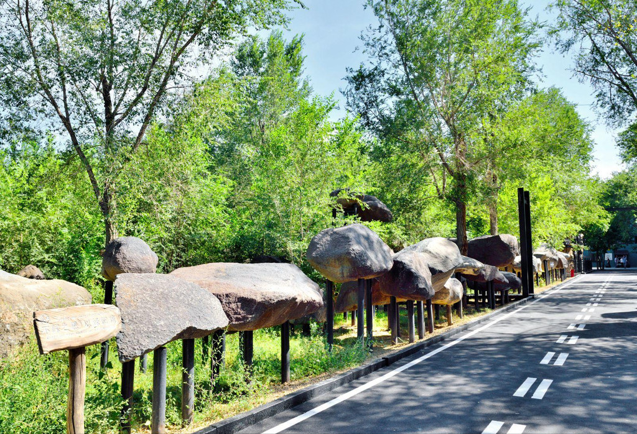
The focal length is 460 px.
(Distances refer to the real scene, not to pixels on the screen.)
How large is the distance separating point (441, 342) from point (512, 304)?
28.8 ft

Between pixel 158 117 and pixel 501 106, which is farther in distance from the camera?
pixel 501 106

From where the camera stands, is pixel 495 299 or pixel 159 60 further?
pixel 495 299

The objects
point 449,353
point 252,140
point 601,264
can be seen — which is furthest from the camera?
point 601,264

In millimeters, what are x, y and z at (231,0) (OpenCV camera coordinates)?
(-2734, -6780, 14352)

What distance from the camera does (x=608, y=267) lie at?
252 feet

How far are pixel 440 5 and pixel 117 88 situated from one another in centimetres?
1276

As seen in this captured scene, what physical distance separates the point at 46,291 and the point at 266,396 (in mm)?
5026

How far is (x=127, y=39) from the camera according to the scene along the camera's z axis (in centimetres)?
1381

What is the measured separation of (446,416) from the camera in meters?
5.55

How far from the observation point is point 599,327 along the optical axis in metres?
12.7

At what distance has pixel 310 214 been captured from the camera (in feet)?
44.7

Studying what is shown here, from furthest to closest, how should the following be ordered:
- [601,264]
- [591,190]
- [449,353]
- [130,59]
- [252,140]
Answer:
[601,264]
[591,190]
[252,140]
[130,59]
[449,353]

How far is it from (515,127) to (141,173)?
14.1 m

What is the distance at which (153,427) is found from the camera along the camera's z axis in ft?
15.1

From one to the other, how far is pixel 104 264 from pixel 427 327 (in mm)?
8274

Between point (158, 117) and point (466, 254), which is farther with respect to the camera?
point (466, 254)

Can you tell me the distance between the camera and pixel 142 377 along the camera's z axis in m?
7.05

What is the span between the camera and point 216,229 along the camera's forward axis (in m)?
15.6

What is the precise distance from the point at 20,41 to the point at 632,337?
17793mm

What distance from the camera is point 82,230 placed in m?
15.1

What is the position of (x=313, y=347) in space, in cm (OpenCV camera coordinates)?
(-8, 223, 783)

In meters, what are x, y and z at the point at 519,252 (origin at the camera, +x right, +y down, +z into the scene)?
(12.87, 2.29, 29.34)
